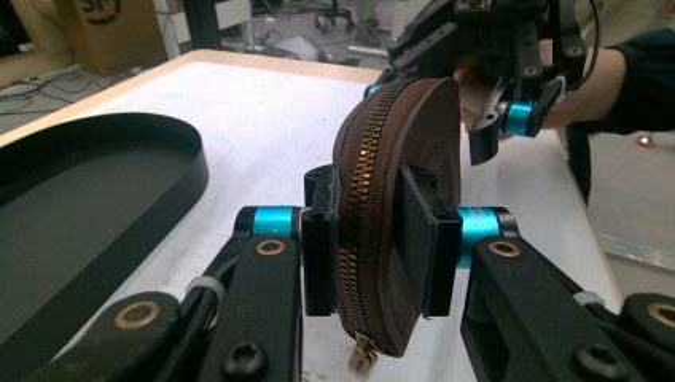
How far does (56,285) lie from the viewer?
0.669 ft

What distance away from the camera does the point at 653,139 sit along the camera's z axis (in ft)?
5.308

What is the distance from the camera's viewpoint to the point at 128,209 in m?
0.257

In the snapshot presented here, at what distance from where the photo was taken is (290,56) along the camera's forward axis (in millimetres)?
1835

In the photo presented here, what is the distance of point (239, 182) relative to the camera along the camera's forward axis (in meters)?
0.289

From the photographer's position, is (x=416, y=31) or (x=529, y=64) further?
(x=416, y=31)

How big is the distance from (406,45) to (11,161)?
0.313 m

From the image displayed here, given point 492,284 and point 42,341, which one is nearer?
point 492,284

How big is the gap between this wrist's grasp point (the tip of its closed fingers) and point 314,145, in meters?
0.232

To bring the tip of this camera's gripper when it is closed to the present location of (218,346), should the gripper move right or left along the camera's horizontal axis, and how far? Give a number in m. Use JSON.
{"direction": "left", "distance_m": 0.027}

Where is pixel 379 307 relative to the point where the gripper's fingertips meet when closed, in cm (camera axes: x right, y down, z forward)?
(0.2, 2.5, -1.9)

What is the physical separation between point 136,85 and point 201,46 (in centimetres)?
85.5

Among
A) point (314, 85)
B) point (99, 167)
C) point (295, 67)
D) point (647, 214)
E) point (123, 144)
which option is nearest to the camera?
point (99, 167)

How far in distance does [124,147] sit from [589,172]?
43.9 cm

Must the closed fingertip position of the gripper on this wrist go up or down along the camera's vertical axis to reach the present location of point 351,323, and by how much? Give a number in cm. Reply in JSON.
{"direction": "down", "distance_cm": 3.1}

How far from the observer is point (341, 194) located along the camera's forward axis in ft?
0.307

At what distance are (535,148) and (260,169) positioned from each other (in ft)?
0.890

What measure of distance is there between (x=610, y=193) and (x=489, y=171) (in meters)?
1.326

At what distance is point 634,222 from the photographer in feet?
3.834

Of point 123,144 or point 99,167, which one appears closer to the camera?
point 99,167

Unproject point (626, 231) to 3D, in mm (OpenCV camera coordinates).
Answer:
(952, 134, 1130)

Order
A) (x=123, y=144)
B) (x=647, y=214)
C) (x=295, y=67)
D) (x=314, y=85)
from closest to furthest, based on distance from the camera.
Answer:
(x=123, y=144) < (x=314, y=85) < (x=295, y=67) < (x=647, y=214)

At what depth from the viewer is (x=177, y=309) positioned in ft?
0.200

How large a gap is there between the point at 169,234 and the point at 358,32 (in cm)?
296.0

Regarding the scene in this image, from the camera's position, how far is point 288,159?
316 millimetres

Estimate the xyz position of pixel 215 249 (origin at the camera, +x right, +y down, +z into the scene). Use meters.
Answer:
(-0.081, 0.039, 0.230)

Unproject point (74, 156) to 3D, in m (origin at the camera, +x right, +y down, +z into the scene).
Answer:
(-0.235, -0.031, 0.306)
